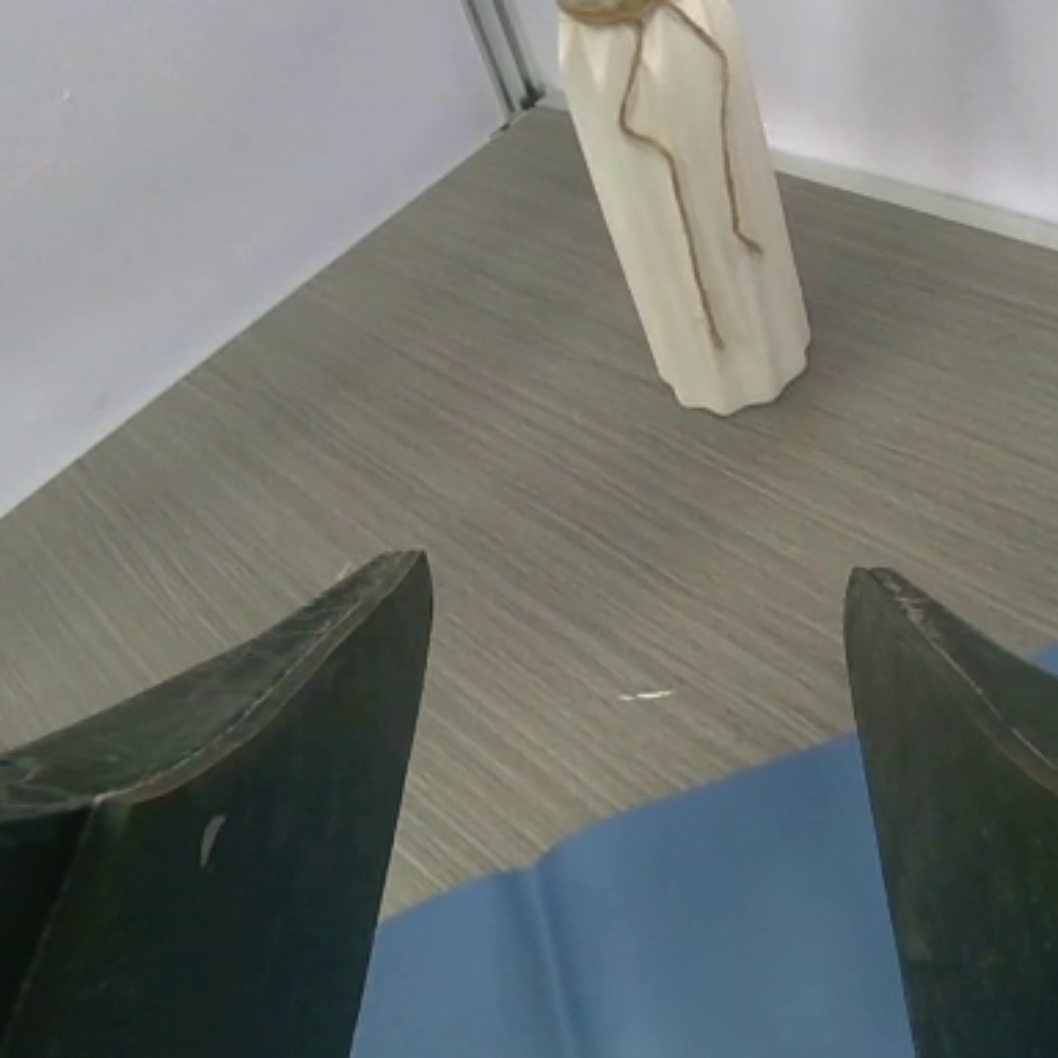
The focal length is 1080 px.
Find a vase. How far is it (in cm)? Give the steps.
Pixel: (657, 73)
Opposite edges: (590, 170), (763, 123)
Apparent size = √((763 − 590)² + (170 − 123)²) = 179 px
Physical size ≈ 7.6 cm
Distance = focal length × physical size ÷ apparent size = 1080 × 7.6 ÷ 179 = 45.9 cm
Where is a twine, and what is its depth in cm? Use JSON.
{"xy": [643, 4], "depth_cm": 40.4}
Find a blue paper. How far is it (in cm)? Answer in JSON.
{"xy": [687, 968], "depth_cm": 37.7}
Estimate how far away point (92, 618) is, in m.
0.576
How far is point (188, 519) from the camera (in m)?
0.609
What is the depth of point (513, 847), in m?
0.425
